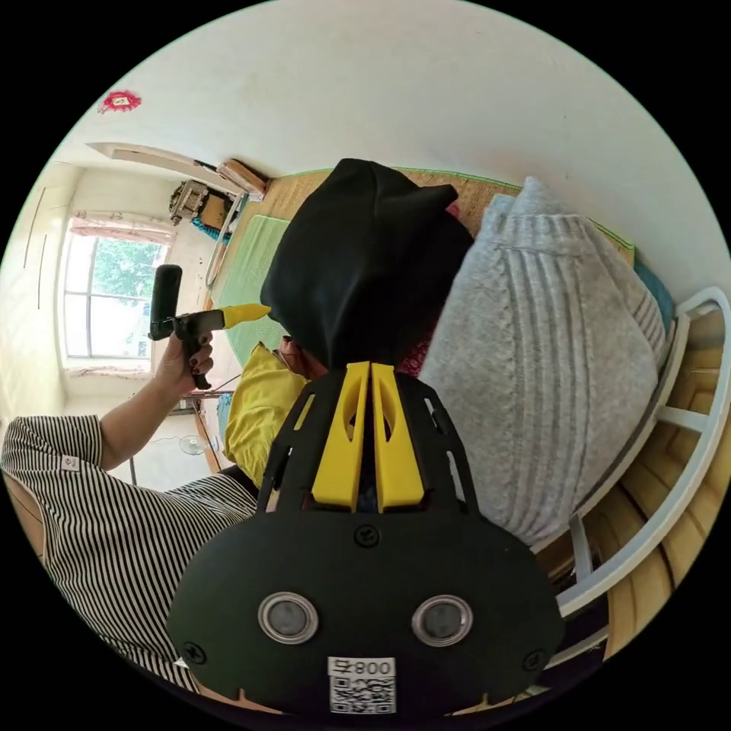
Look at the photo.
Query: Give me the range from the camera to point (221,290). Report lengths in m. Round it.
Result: 1.20 m.
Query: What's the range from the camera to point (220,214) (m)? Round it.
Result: 1.79 m.
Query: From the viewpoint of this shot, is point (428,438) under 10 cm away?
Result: Yes.
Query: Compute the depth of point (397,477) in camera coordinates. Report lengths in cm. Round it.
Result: 7 cm.
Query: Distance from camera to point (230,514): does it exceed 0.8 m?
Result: No.
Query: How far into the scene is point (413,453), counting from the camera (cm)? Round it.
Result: 7 cm.
